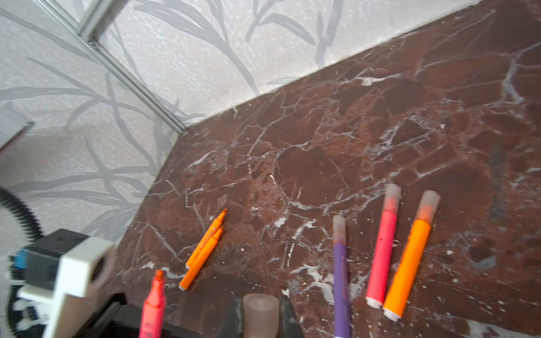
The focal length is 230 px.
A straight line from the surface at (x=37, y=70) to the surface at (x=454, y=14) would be 37.8 inches long.
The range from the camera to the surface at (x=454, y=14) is 16.5 inches.
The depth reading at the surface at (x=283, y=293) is 11.7 inches.
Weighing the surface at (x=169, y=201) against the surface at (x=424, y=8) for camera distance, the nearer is the surface at (x=424, y=8).
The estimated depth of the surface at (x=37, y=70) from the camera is 23.1 inches.
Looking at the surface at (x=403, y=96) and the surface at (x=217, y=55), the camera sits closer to the surface at (x=403, y=96).
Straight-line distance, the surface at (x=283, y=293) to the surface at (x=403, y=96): 13.1 inches.
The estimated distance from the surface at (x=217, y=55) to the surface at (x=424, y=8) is 18.7 inches.
